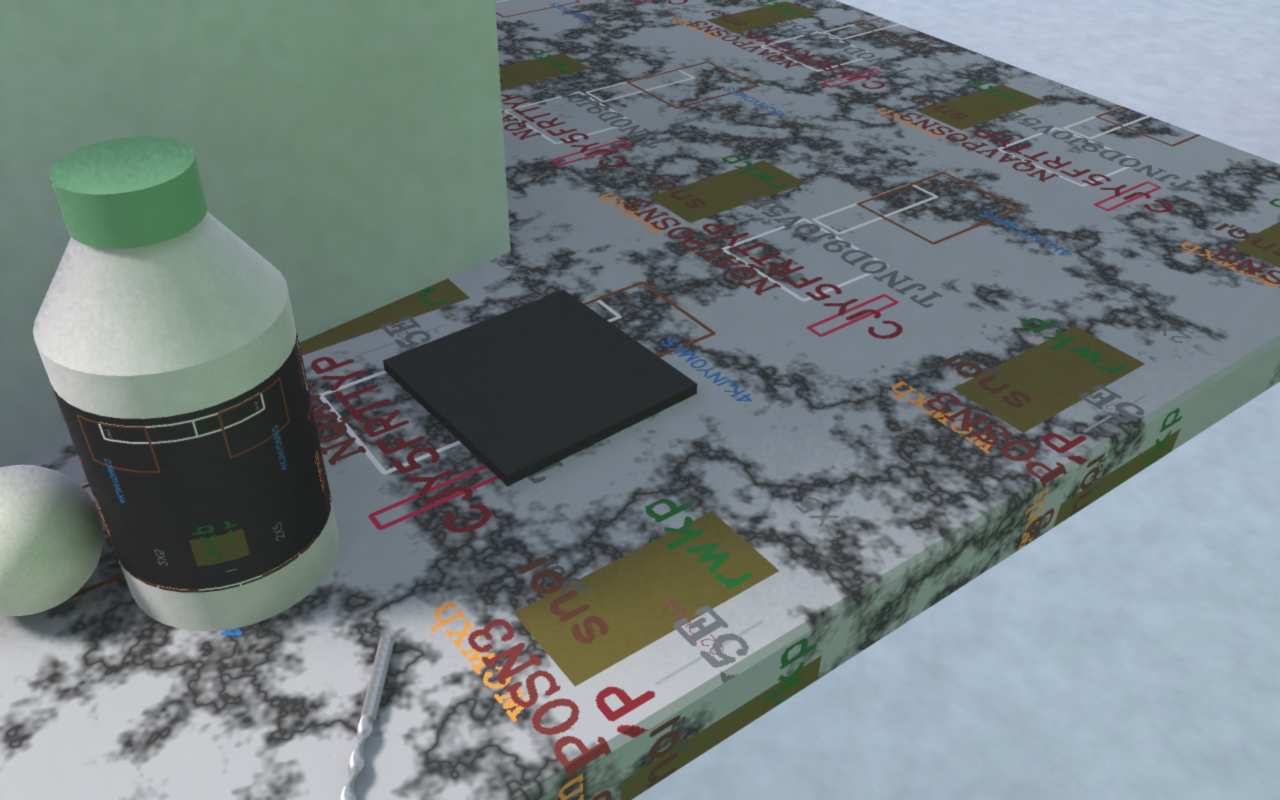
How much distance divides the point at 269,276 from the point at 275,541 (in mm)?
70

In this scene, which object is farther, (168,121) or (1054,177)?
(1054,177)

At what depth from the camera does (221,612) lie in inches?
11.34

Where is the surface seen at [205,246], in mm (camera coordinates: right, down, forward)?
(-99, -35, 249)

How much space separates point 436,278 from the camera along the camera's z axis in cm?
43.5

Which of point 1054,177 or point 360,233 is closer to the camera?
point 360,233

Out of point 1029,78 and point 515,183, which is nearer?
point 515,183

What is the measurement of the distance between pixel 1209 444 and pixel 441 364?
171.3 centimetres

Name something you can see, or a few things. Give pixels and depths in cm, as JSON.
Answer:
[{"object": "bottle", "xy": [184, 392], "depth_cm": 24.7}]

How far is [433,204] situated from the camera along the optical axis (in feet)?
1.369

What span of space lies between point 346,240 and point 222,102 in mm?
70

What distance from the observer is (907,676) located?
1.388 m

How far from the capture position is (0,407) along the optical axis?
33.2 centimetres

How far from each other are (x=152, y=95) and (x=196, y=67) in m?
0.016

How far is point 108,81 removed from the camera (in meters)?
0.313

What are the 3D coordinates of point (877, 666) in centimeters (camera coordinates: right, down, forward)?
(30.5, 34.2, 140.0)

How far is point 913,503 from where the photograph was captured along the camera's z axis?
337 millimetres

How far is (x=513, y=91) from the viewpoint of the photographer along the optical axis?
599 millimetres
